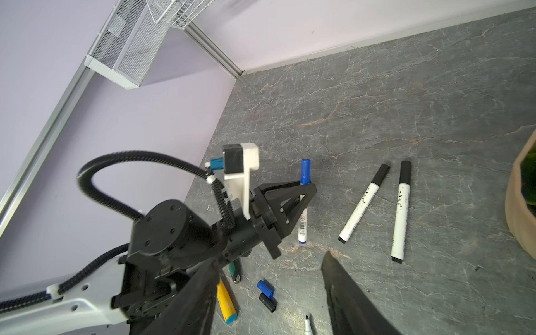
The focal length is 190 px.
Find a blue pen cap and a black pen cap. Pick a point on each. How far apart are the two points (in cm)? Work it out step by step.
Blue pen cap: at (306, 162), depth ≈ 27.7 cm
Black pen cap: at (378, 178), depth ≈ 30.1 cm
Gap across the image ≈ 12.3 cm
Depth gap = 30.1 - 27.7 = 2.4 cm
Total distance = √(gap across the image² + depth gap²) = √(12.3² + 2.4²) = 12.5 cm
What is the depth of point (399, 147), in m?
0.31
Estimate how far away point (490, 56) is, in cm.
27.2
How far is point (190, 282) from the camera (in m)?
0.07
